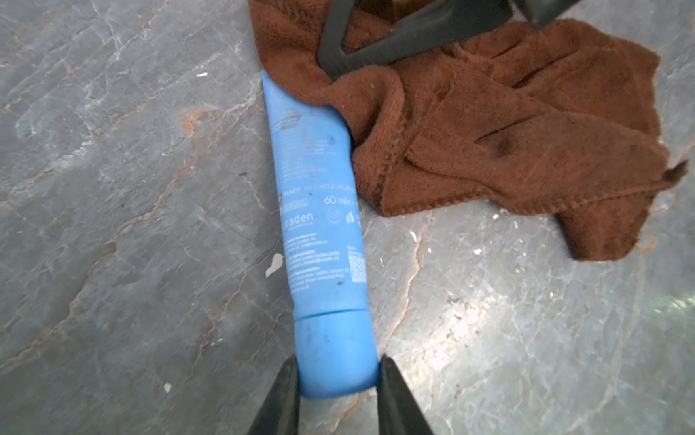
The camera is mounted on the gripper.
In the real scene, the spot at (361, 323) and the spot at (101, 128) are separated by 155 mm, point to point.
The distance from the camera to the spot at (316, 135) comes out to 116 mm.
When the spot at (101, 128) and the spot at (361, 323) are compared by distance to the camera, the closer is the spot at (361, 323).
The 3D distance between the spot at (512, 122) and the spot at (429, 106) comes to 48 mm.
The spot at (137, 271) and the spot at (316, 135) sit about 101 mm from each other.
